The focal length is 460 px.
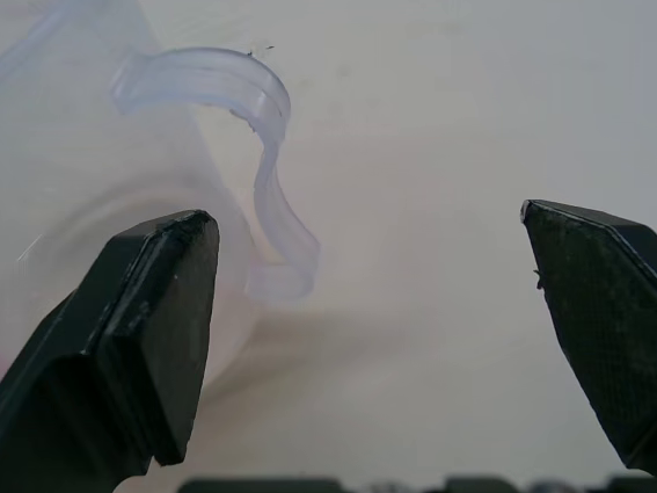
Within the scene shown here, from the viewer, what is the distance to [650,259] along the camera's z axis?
0.065m

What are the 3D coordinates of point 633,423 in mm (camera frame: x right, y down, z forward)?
(44, 26, 65)

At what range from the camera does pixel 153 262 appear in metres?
0.066

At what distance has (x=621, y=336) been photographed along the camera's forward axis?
0.220 feet

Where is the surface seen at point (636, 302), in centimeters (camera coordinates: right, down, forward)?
(4.3, 0.8, 6.4)

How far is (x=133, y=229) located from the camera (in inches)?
3.00

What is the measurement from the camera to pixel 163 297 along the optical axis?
63mm

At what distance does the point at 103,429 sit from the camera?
0.061m

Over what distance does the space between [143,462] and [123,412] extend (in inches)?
0.45

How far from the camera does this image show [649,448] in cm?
6.4

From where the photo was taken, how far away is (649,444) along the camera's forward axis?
0.063 m

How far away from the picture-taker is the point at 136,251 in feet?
0.223

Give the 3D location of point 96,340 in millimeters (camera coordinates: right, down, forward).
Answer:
(-28, 11, 55)

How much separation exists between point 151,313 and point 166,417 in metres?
0.016
